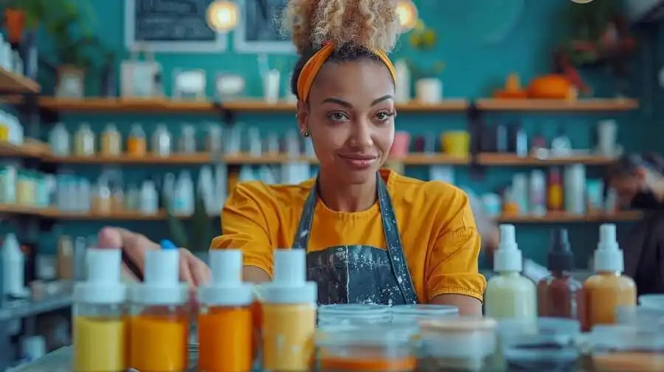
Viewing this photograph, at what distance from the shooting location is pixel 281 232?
153 centimetres

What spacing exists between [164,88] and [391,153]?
67.6 inches

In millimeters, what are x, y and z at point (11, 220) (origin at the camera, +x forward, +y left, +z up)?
(5008, 2078, -222)

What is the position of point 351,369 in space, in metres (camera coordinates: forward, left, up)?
(0.83, -0.02, -0.20)

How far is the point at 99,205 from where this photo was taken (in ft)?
17.2

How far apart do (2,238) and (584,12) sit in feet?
13.3

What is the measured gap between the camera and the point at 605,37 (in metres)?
5.14

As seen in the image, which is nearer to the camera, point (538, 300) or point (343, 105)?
point (538, 300)

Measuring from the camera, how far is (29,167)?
5.18 metres

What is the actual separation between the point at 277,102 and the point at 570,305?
14.1 feet

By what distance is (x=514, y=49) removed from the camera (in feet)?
17.9

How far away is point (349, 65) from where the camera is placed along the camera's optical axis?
1407 millimetres

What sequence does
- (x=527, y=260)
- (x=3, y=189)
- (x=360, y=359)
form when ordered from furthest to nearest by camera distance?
(x=527, y=260) > (x=3, y=189) > (x=360, y=359)

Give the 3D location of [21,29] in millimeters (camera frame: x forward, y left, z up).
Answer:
(4602, 1848, 930)

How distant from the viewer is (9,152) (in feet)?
15.0

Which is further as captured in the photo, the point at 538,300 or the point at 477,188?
the point at 477,188

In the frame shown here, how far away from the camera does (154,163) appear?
17.8ft

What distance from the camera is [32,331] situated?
4785 mm

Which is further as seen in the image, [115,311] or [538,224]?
[538,224]

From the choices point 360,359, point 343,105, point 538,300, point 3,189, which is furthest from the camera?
point 3,189

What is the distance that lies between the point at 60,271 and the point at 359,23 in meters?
4.38

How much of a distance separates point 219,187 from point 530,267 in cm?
216

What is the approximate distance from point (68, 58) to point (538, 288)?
4.79 m
